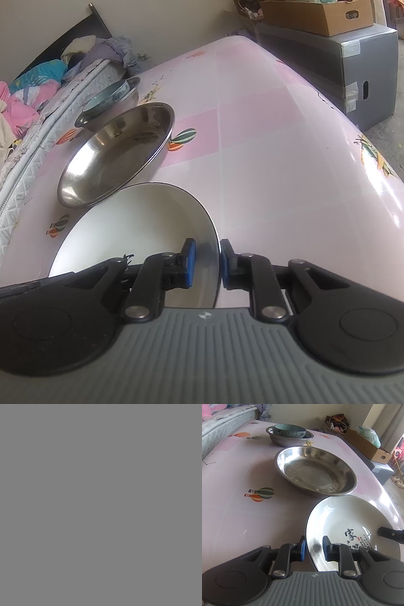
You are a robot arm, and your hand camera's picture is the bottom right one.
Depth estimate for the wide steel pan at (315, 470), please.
0.300 m.
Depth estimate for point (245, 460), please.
0.274 m.
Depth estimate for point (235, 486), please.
0.213 m.
